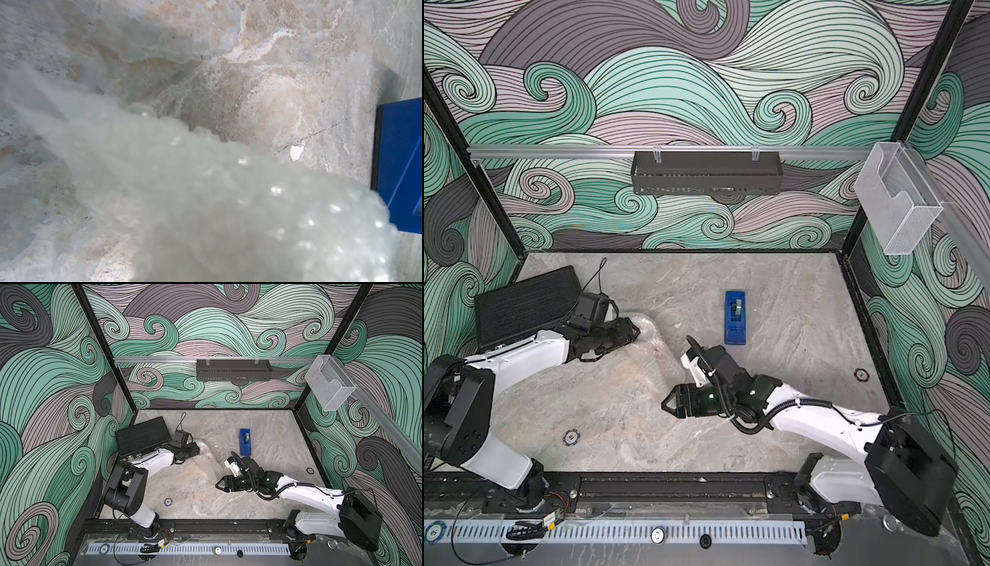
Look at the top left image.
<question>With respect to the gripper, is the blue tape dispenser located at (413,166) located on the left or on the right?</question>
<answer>Right.</answer>
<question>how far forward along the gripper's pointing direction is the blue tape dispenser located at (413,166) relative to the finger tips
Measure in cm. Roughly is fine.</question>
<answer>16 cm.</answer>
